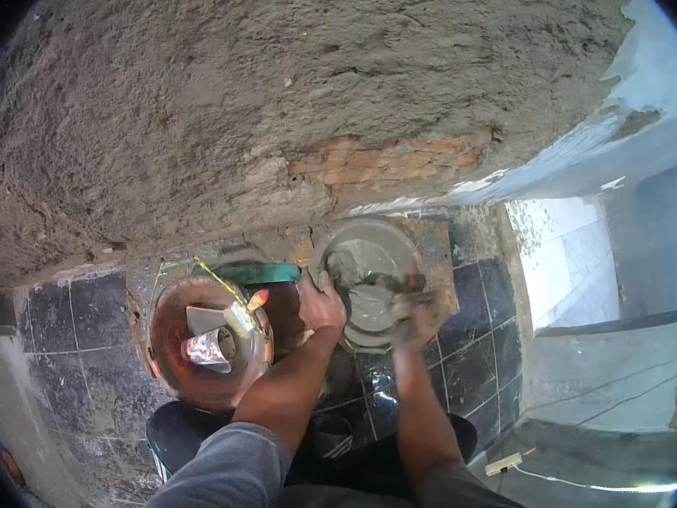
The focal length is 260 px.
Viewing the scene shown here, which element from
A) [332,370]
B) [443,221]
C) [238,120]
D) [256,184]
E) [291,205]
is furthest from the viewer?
[443,221]

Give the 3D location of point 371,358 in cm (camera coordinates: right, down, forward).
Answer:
(9.8, 30.9, 72.7)

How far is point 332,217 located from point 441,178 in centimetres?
33.5

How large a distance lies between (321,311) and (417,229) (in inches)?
20.66

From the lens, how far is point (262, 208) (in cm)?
58.4

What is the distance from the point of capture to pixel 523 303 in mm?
969

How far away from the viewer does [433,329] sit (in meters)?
0.397

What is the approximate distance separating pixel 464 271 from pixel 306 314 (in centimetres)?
71.8

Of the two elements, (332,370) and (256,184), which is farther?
(332,370)

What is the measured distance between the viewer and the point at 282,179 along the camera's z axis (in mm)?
486

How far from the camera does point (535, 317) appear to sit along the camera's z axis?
95.3 cm

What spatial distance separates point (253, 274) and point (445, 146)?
0.555 m

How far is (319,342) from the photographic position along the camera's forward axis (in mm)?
473

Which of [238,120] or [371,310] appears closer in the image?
[238,120]

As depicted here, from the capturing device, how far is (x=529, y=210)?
1079 millimetres

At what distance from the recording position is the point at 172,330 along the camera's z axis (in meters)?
0.507

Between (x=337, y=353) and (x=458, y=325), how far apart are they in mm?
477

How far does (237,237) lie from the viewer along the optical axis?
2.310 ft

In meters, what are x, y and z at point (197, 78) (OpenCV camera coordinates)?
(-0.142, -0.175, 0.190)

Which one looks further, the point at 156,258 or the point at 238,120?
the point at 156,258

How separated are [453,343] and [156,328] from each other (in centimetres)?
91.8

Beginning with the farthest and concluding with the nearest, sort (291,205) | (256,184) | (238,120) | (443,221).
(443,221), (291,205), (256,184), (238,120)

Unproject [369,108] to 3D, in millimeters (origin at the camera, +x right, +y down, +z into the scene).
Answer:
(42, -202, 321)
